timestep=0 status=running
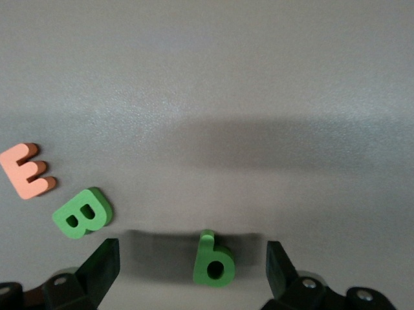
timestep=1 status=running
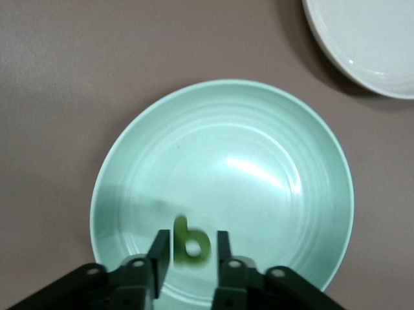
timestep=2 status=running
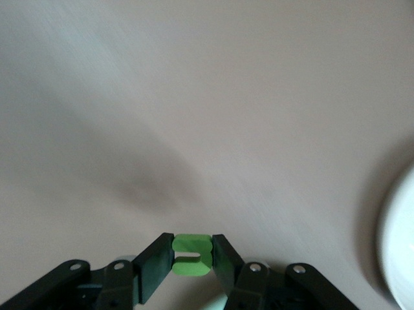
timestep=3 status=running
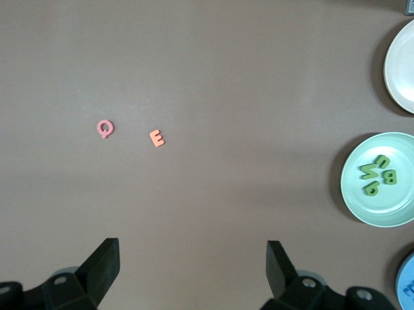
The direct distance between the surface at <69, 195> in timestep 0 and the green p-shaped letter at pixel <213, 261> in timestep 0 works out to 0.101 m.
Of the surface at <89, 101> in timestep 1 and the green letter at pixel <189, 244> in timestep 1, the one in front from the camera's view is the green letter at pixel <189, 244> in timestep 1.
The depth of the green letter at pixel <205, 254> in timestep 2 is 0.141 m.
